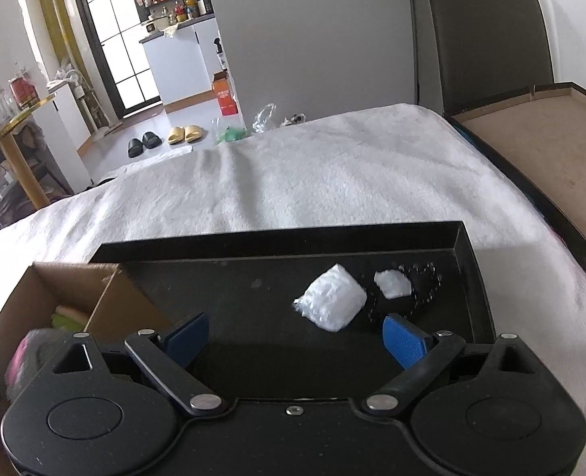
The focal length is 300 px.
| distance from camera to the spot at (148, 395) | 5.4 cm |
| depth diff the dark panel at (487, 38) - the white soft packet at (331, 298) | 20.7 cm |
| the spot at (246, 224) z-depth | 34.3 cm |
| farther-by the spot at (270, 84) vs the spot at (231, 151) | 77.9 cm |
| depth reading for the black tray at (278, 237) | 27.4 cm |
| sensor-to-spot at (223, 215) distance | 36.4 cm |
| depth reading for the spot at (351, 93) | 133.7 cm |
